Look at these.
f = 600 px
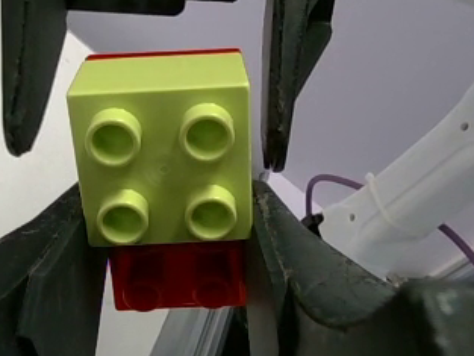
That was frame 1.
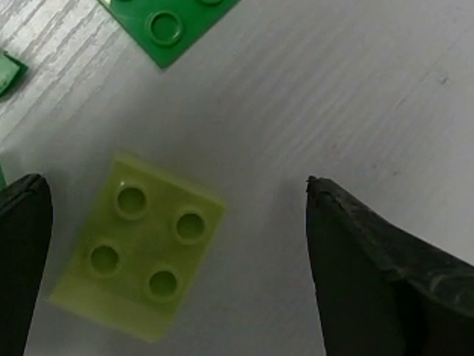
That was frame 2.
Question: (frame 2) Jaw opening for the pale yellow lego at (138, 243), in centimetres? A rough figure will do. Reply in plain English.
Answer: Just about 3 cm.

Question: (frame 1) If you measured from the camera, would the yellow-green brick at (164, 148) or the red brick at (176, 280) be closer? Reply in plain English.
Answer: The yellow-green brick is closer.

